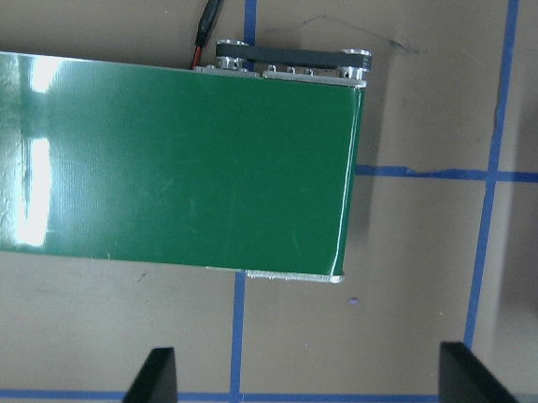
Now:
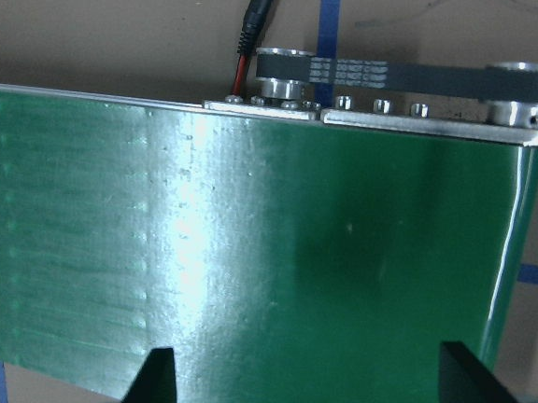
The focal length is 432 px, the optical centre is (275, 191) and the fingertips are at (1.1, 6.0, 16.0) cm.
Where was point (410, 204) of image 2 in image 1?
[306, 117]
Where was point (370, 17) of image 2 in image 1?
[273, 27]
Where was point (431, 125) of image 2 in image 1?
[315, 78]
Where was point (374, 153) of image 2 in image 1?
[289, 92]
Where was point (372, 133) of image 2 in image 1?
[288, 82]
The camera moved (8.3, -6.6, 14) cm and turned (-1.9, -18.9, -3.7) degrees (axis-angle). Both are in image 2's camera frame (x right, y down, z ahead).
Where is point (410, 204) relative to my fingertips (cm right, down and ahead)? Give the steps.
Same point in image 1: (306, 117)
Lens distortion: small
Corrected for the turn = (306, 117) rotated by (1.9, 18.9, 3.7) degrees = (465, 102)
Shift in y = 102 - 204 = -102 px
Pixels from centre = 102 - 191 = -89 px
Depth = (focal length × move down - pixels from centre × move ahead) / shift = (432 × (-6.6) - (-89) × 14) / (-102) = (-2851.2 - (-1246)) / (-102) = -1605.2 / (-102) = 15.7 cm
Right of the camera = (x - centre x) × depth / focal length = (410 - 275) × 15.7 / 432 = 4.9 cm
Down from the camera = (y - centre y) × depth / focal length = (204 - 191) × 15.7 / 432 = 0.5 cm
Offset = (right, down, depth) - fingertips = (4.9, 0.5, 15.7) - (1.1, 6.0, 16.0) = (3.8, -5.5, -0.3) cm
Between the fingers? no
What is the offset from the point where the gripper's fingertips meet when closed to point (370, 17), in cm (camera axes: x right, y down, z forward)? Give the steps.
Same point in image 1: (273, 27)
Lens distortion: small
Corrected for the turn = (273, 27) rotated by (1.9, 18.9, 3.7) degrees = (434, 5)
Shift in x = 434 - 370 = 64 px
Pixels from centre = 434 - 275 = 159 px
Depth = (focal length × move right - pixels from centre × move ahead) / shift = (432 × 8.3 - 159 × 14) / 64 = (3585.6 - 2226) / 64 = 1359.6 / 64 = 21.2 cm
Right of the camera = (x - centre x) × depth / focal length = (370 - 275) × 21.2 / 432 = 4.7 cm
Down from the camera = (y - centre y) × depth / focal length = (17 - 191) × 21.2 / 432 = -8.5 cm
Offset = (right, down, depth) - fingertips = (4.7, -8.5, 21.2) - (1.1, 6.0, 16.0) = (3.6, -14.5, 5.2) cm
Between the fingers? no
